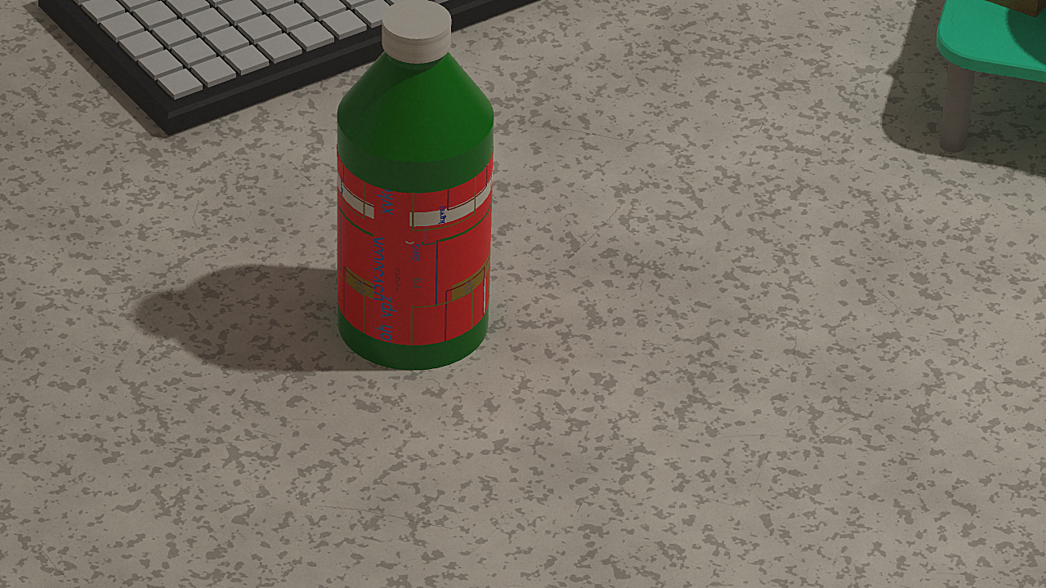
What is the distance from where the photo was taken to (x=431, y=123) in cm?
170.4

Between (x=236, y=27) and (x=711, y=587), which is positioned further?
(x=236, y=27)

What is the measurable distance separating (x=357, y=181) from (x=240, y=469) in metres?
0.14

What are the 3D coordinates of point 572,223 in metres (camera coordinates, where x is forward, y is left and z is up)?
(1.867, -0.024, 0.034)

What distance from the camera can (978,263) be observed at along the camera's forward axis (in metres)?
1.85

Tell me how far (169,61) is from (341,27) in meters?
0.09

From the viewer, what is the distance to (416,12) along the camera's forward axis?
1703 millimetres

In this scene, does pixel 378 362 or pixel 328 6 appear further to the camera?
pixel 328 6

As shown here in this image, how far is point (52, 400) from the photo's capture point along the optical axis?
1.76 meters

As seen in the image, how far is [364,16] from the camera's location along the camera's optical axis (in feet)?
6.45

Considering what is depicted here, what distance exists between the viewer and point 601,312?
5.957 feet

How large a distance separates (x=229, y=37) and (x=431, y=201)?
267 millimetres

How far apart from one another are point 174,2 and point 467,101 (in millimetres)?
304

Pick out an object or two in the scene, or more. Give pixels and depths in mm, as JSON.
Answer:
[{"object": "bottle", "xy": [414, 199], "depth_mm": 1718}]

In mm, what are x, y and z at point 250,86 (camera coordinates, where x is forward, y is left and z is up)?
(1924, 134, 102)

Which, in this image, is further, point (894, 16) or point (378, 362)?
point (894, 16)

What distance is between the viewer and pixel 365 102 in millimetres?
1713

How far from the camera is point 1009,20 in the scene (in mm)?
1898
